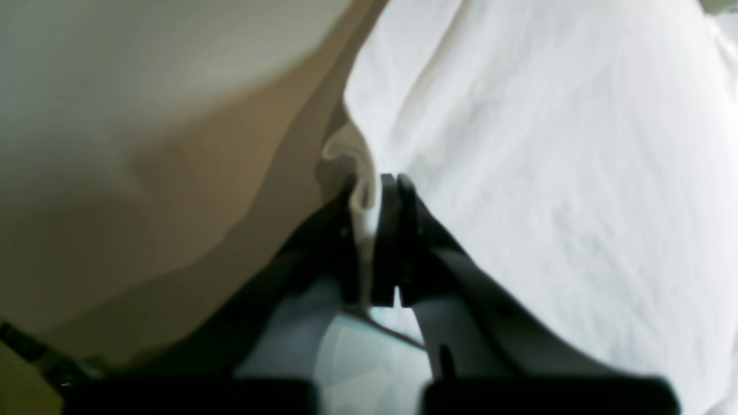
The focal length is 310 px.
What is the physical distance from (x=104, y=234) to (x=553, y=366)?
12.5 centimetres

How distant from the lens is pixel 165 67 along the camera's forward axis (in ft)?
0.336

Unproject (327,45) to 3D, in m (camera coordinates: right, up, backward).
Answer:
(-0.020, 0.069, -0.131)

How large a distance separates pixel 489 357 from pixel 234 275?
9.3 centimetres

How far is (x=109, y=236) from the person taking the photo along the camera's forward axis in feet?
0.323

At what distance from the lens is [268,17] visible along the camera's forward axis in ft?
0.378

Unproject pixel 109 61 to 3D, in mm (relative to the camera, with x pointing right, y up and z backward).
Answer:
(-82, 46, -95)

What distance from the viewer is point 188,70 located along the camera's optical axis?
0.106 meters

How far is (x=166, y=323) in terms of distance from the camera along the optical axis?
10.6 centimetres

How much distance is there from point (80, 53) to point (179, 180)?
0.146ft

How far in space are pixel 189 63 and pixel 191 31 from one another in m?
0.010

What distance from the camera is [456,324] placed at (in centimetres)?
6.9

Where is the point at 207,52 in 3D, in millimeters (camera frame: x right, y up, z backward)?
(-58, 55, -108)

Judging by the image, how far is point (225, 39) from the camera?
0.110 m

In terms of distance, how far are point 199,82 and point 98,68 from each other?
0.089 feet

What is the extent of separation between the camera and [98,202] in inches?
3.81

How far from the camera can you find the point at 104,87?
0.312 ft
